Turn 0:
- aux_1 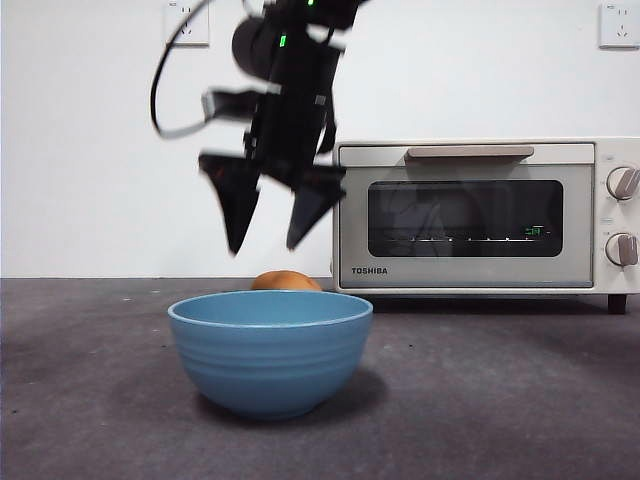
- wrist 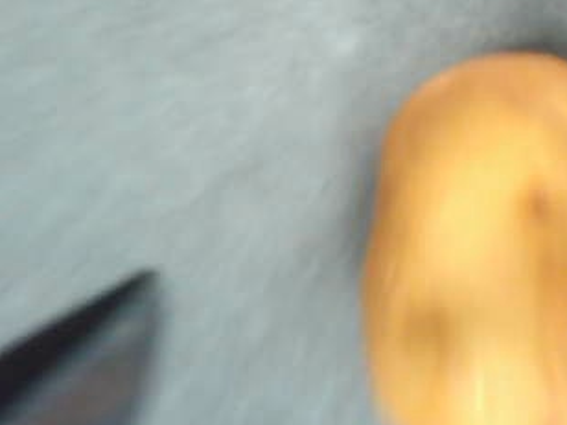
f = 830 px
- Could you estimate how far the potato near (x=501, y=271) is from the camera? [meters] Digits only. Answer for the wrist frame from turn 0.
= 0.15
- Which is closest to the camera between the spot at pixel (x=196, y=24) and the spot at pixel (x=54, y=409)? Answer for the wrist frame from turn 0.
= spot at pixel (x=54, y=409)
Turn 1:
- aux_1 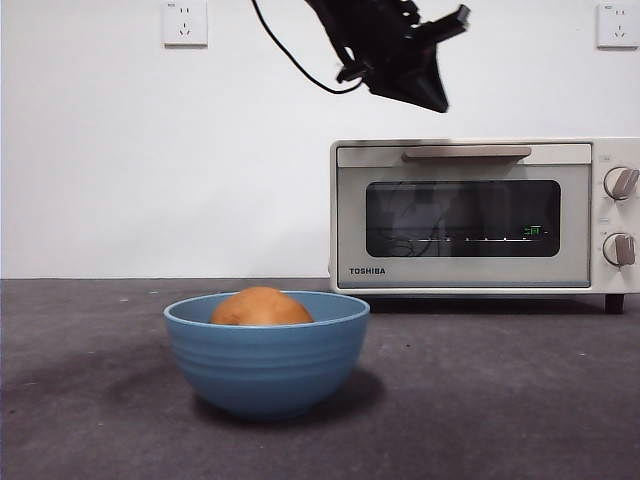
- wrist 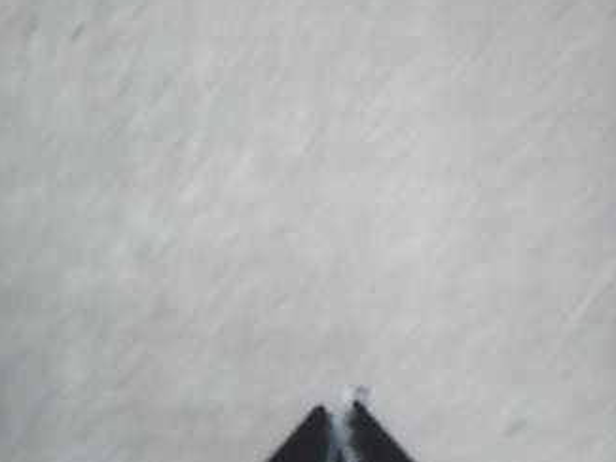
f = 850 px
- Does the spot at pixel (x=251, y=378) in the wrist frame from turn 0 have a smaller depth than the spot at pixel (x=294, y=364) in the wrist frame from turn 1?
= yes
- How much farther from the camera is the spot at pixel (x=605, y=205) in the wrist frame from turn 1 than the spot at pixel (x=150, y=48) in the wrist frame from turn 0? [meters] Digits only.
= 0.13
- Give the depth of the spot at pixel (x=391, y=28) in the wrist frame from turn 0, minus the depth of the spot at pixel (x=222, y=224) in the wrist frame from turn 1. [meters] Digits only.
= -0.16
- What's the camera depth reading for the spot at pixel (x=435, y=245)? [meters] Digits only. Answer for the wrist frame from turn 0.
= 0.15
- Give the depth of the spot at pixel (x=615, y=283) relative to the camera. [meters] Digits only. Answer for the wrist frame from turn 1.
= 0.32
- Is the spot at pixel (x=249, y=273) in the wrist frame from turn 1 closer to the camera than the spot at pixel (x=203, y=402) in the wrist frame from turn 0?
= no
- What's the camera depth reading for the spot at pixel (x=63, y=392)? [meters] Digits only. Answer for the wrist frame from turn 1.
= 0.35
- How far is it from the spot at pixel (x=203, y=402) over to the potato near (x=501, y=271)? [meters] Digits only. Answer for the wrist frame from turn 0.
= 0.09
